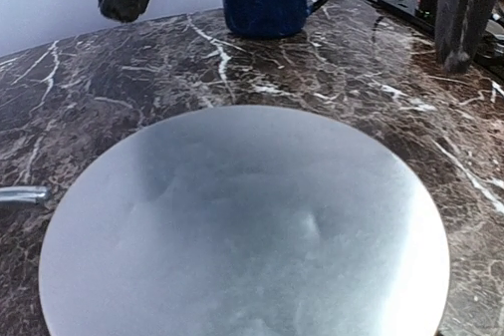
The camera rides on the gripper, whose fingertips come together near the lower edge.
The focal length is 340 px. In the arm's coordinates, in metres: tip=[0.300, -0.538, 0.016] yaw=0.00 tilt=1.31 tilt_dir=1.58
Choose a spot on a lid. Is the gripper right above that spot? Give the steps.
Lid: pixel (241, 241)
Where the gripper would land: (249, 320)
Offset right in the image ≈ 0.000 m
Offset up in the image ≈ -0.003 m
Image right, in the arm's axes = (cos(yaw), sin(yaw)) = (cos(0.00), sin(0.00)) = (1.000, 0.000)
Image up, in the arm's axes = (-sin(yaw), cos(yaw)) = (0.000, 1.000)
Move = offset right · image right + offset up · image up = 0.000 · (1.000, 0.000) + (-0.003) · (0.000, 1.000) = (0.000, -0.003) m
Goal = tip + move = (0.300, -0.538) + (0.000, -0.003) = (0.300, -0.541) m
Distance to move = √(0.000² + (-0.003)²) = 0.003 m
Lined up (within 0.02 m)? 0.003 < 0.02, so yes
